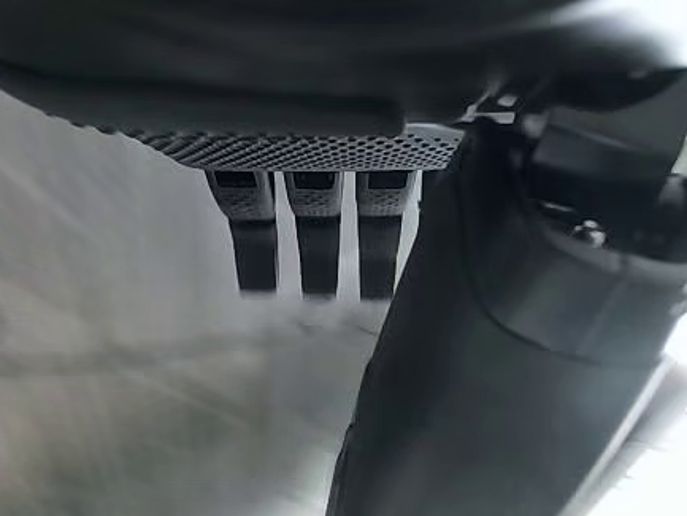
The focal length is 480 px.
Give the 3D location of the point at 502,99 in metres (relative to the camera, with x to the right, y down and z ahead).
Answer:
(0.019, -0.019, 0.057)

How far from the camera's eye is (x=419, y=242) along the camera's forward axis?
2.87 inches

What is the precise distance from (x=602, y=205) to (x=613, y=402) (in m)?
0.026

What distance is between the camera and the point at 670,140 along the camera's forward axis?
0.183 feet

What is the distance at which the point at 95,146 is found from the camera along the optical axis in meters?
0.624

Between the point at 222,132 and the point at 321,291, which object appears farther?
the point at 321,291

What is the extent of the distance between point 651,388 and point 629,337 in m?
0.011

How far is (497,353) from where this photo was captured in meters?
0.063

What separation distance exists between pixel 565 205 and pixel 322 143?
1.80 inches

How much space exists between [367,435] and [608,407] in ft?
0.127

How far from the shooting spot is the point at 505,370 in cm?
6.3

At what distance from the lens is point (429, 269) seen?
0.069m

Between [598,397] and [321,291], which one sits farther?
[321,291]

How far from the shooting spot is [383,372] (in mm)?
80

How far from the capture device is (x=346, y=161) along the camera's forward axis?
99 mm

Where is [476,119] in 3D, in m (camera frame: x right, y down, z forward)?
(0.018, -0.019, 0.064)

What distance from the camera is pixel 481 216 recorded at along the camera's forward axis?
0.200ft

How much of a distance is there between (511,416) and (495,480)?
0.043 ft

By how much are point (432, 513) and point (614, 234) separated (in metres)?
0.052

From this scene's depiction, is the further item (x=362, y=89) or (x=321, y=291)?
(x=321, y=291)

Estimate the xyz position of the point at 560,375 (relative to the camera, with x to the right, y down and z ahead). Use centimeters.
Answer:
(2.8, 1.5, 6.2)
